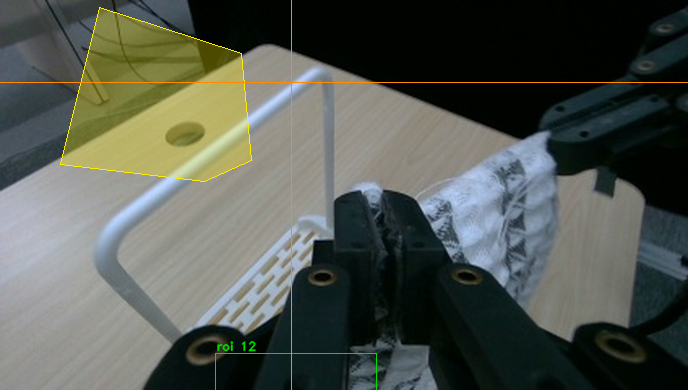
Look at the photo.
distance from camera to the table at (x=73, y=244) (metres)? 0.340 m
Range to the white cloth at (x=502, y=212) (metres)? 0.119 m
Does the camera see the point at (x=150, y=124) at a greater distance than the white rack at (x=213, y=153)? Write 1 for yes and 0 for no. 1
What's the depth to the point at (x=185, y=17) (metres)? 1.931 m
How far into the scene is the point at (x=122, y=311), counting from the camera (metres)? 0.300 m
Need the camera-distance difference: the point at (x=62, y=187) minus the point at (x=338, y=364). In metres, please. 0.340 m
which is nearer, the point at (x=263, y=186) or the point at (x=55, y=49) the point at (x=263, y=186)
